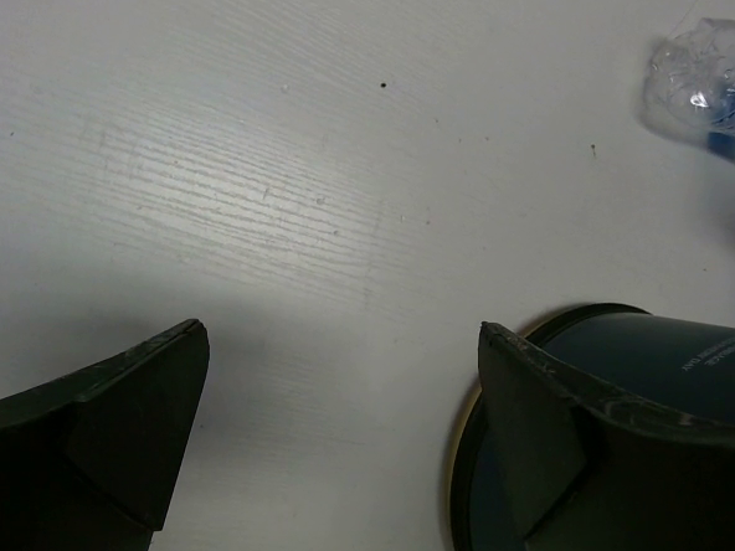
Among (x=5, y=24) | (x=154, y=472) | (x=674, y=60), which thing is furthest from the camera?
(x=674, y=60)

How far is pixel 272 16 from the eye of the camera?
249 millimetres

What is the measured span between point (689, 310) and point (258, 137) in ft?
1.166

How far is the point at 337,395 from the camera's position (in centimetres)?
27.6

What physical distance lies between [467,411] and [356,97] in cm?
20.2

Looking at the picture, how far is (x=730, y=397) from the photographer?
0.207 m

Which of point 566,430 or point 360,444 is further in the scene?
point 360,444

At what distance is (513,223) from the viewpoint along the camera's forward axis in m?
0.316

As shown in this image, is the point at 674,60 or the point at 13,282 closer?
the point at 13,282

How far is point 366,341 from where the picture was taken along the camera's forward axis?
281mm

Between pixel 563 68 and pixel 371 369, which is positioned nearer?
pixel 371 369

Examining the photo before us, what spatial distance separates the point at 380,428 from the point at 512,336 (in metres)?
0.179

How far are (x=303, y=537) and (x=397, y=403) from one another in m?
0.092

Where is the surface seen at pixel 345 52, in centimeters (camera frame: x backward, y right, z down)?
(-26.5, -1.2, -12.2)

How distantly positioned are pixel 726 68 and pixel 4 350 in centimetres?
49.8

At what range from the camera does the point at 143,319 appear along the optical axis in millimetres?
234

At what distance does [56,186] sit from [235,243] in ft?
0.274

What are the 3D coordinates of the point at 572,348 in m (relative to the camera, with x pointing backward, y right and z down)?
(-0.289, 0.121, 0.043)

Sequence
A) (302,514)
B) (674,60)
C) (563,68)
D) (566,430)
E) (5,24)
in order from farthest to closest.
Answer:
(674,60) → (563,68) → (302,514) → (5,24) → (566,430)

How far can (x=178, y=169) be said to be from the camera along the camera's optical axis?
236mm

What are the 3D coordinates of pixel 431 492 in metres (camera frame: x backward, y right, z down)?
(-0.304, 0.040, 0.136)

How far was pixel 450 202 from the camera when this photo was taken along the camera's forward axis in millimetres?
297

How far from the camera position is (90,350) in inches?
8.88
